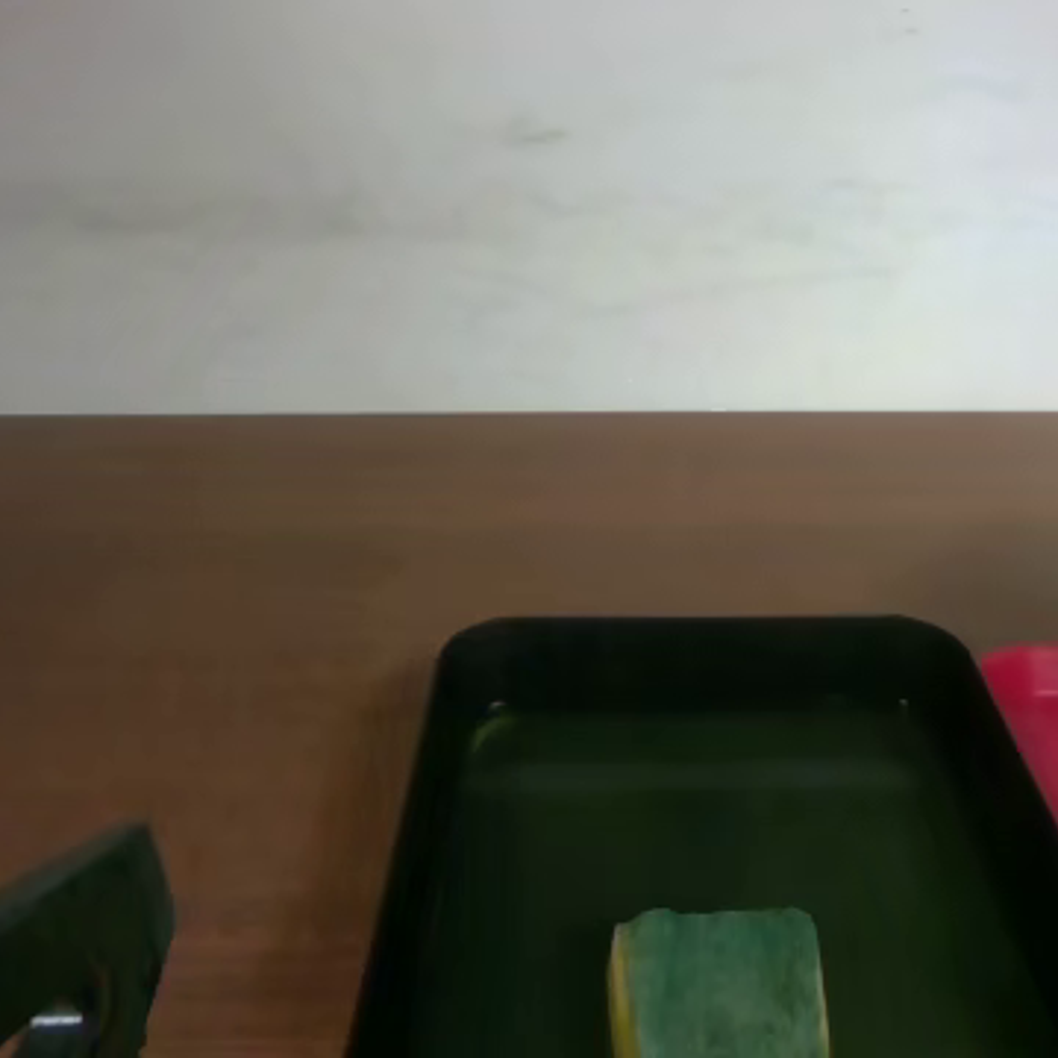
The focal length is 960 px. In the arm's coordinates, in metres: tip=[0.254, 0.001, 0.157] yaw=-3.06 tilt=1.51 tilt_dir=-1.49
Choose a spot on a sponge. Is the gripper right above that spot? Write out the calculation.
Sponge: at (712, 980)
Where the gripper would land: below the image
Gap right in the image ≈ 0.021 m
Gap up in the image ≈ 0.087 m
Image right, in the arm's axes = (cos(yaw), sin(yaw)) = (cos(-3.06), sin(-3.06)) = (-0.997, -0.082)
Image up, in the arm's axes = (-sin(yaw), cos(yaw)) = (0.082, -0.997)
Move = gap right × image right + gap up × image up = 0.021 × (-0.997, -0.082) + 0.087 × (0.082, -0.997) = (-0.014, -0.088) m
New position = tip + move = (0.254, 0.001) + (-0.014, -0.088) = (0.240, -0.087) m
Distance to move = √((-0.014)² + (-0.088)²) = 0.089 m
Lined up (within 0.02 m)? 0.089 ≥ 0.02, so no
